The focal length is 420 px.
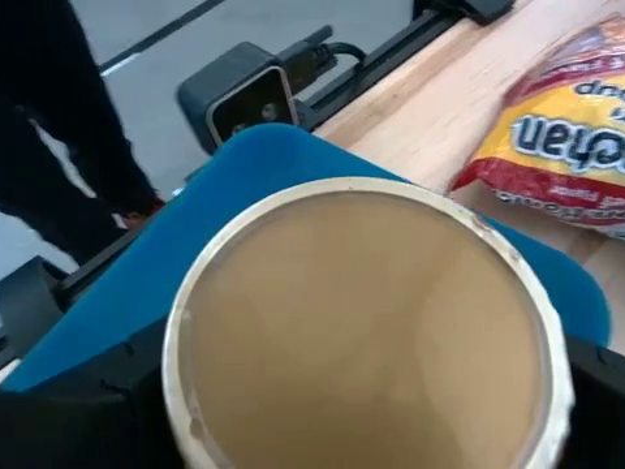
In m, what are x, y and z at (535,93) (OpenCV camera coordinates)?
(0.092, -0.058, 0.173)

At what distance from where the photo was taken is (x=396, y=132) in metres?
0.224

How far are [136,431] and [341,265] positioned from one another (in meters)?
0.040

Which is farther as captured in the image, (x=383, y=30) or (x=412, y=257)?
(x=383, y=30)

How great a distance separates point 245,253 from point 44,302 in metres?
0.167

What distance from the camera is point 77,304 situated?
0.125m

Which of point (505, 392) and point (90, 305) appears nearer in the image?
point (505, 392)

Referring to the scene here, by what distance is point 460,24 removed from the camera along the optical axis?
0.258 metres

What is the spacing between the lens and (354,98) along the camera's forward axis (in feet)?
0.790

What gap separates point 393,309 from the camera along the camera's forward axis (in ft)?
0.233

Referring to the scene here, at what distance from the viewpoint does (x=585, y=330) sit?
4.02 inches

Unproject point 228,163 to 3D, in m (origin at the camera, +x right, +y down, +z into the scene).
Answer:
(-0.028, -0.024, 0.140)

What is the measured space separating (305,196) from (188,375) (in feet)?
0.113

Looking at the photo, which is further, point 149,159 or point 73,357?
point 149,159

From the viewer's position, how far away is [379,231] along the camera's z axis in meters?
0.073

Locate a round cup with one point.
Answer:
[366,325]

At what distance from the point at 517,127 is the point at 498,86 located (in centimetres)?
7.7

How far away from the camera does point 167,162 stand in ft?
4.309
